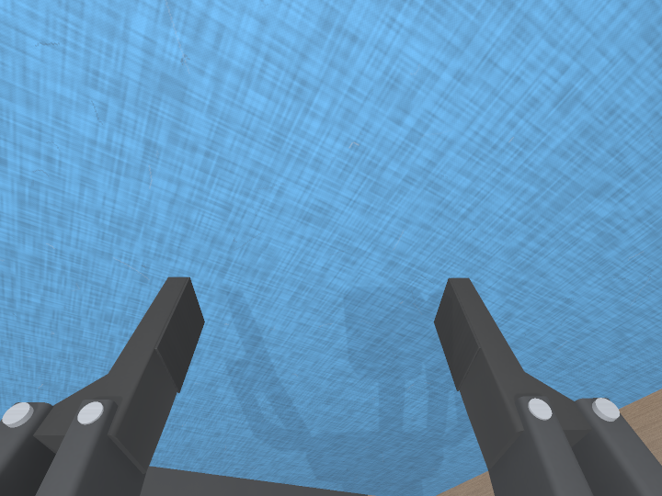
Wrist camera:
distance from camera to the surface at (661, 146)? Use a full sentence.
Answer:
The surface at (661, 146) has a depth from the camera of 11.7 cm.
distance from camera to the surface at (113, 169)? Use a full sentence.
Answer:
The surface at (113, 169) has a depth from the camera of 11.3 cm.
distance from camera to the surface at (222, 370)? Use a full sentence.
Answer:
The surface at (222, 370) has a depth from the camera of 19.0 cm.
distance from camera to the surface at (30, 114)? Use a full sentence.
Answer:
The surface at (30, 114) has a depth from the camera of 10.1 cm.
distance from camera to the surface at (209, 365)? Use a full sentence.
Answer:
The surface at (209, 365) has a depth from the camera of 18.6 cm.
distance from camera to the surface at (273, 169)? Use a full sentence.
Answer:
The surface at (273, 169) has a depth from the camera of 11.6 cm.
